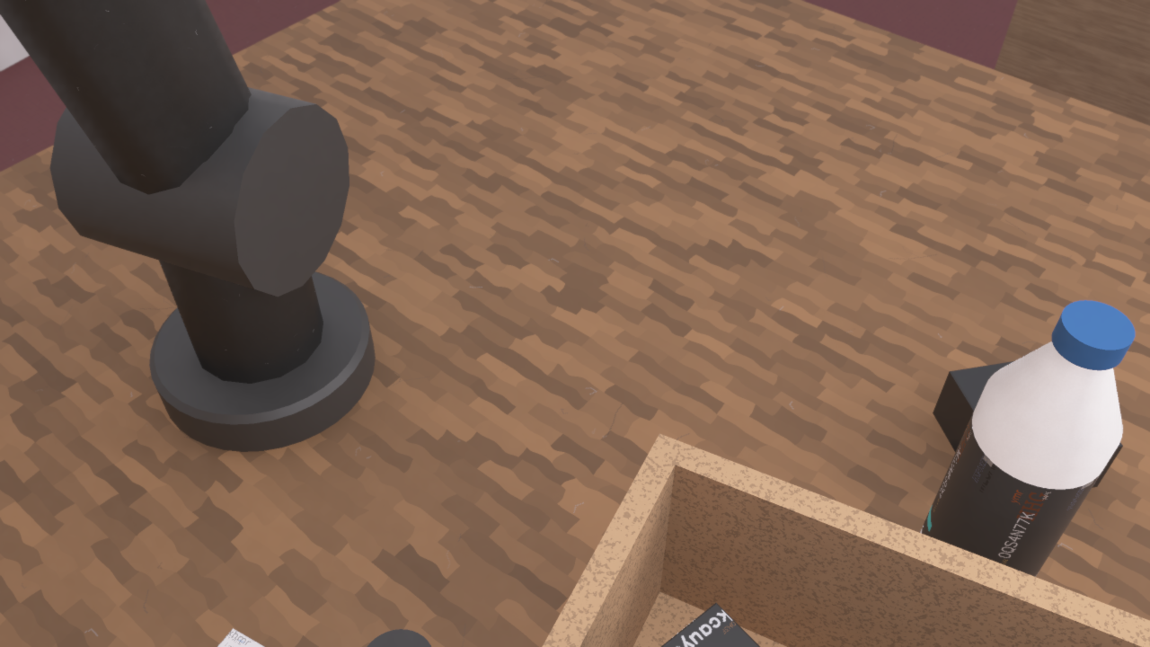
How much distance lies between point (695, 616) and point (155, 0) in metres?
0.401

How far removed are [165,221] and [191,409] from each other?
14.2 cm

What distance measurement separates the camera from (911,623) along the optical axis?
1.546 ft

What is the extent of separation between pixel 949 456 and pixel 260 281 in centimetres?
42.2

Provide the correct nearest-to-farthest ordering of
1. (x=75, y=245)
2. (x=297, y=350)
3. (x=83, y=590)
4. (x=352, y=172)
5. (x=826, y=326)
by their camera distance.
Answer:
(x=83, y=590) < (x=297, y=350) < (x=826, y=326) < (x=75, y=245) < (x=352, y=172)

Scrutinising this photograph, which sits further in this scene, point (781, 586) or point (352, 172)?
point (352, 172)

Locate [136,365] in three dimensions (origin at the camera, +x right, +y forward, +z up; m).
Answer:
(-0.295, 0.679, -0.028)

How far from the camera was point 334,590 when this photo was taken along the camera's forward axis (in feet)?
1.844

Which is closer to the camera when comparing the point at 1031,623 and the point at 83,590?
the point at 1031,623

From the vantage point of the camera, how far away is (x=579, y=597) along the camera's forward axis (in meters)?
0.426

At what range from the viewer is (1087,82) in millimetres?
1525

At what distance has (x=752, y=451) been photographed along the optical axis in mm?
629

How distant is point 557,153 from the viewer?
2.773ft

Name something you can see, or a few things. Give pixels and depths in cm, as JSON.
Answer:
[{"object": "bottle", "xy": [1036, 443], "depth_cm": 45.9}]

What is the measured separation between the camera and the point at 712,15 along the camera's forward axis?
1004mm

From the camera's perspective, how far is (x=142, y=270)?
2.443ft

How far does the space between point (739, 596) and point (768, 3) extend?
690 millimetres

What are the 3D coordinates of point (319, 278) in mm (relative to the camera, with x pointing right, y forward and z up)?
(-174, 688, 31)
